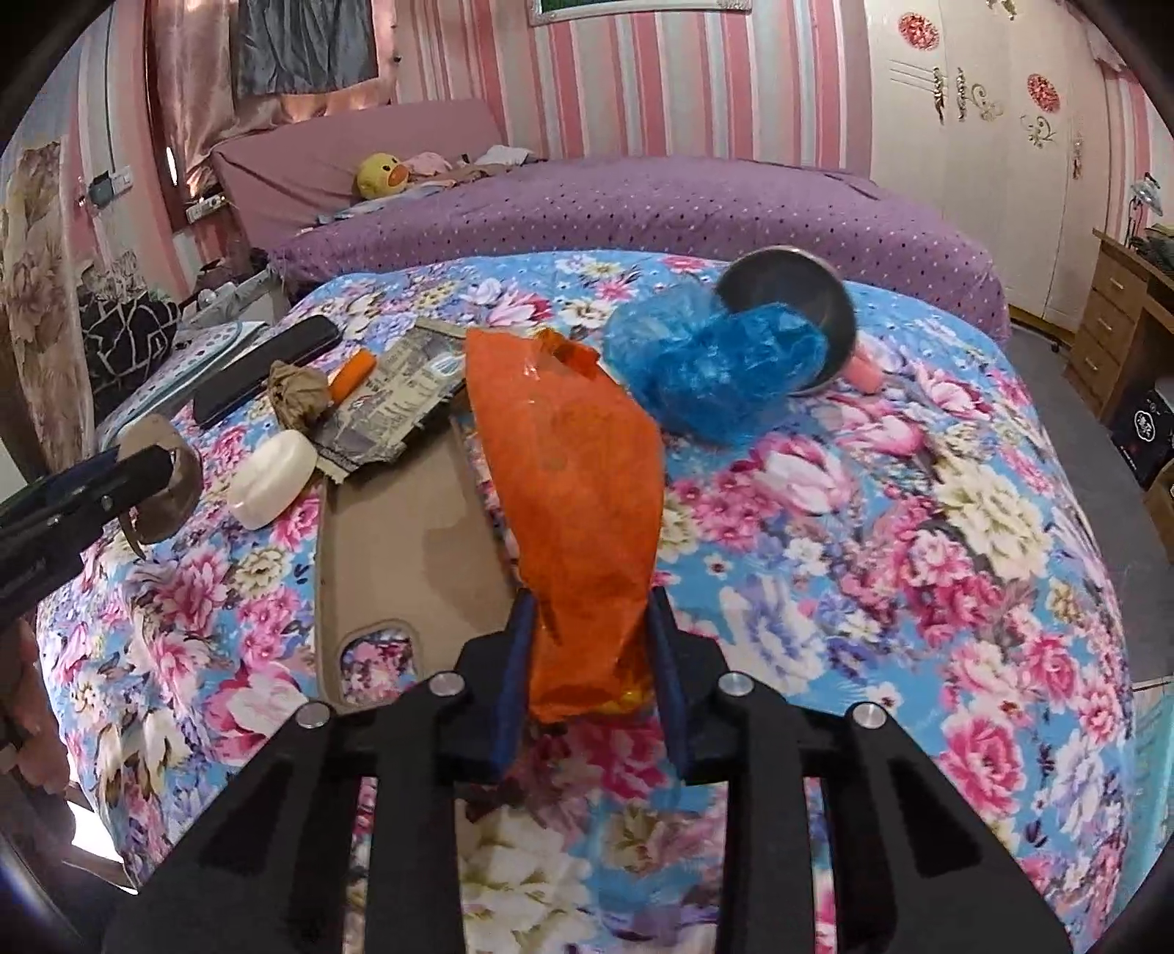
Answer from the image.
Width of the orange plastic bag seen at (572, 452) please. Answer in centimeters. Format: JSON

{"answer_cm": 4.5}

